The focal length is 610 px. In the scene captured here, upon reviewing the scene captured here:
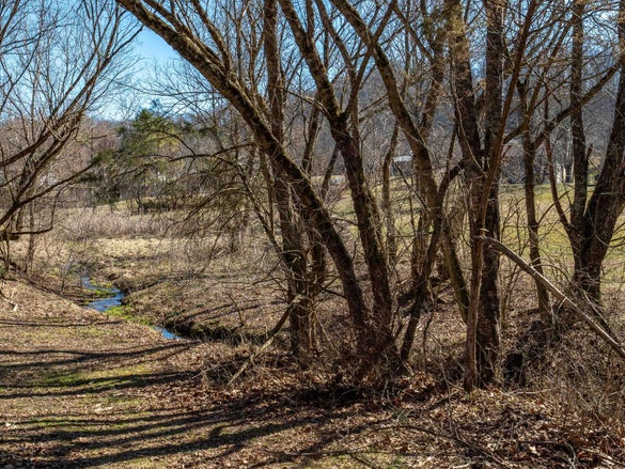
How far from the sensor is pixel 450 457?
4923mm

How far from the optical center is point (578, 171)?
31.5 ft

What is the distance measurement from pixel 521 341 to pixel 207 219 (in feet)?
14.6

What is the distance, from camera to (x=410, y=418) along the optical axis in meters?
5.82

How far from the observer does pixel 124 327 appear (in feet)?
38.2

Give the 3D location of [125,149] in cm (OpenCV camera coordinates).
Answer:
(-335, -153, 1068)

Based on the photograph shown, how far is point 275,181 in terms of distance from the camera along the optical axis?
7.32m

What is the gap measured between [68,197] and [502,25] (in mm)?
13559

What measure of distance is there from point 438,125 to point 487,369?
4.77 meters

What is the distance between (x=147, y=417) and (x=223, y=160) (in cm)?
294

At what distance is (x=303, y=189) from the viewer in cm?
641

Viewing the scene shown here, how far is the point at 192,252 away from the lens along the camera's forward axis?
8371mm

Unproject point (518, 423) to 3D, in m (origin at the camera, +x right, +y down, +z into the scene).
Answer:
(1.79, 1.65, 5.47)

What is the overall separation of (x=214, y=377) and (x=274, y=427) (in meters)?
2.13

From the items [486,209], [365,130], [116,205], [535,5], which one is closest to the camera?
[535,5]

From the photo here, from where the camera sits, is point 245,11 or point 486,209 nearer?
point 486,209

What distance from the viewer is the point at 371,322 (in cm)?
658

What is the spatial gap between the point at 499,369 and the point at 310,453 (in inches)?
101

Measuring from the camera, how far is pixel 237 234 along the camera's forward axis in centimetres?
805

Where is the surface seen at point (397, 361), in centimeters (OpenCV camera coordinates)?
(90, 136, 662)

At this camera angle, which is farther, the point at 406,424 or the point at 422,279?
the point at 422,279

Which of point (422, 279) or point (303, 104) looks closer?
point (422, 279)

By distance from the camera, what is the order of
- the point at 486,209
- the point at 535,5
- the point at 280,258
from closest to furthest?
the point at 535,5, the point at 486,209, the point at 280,258
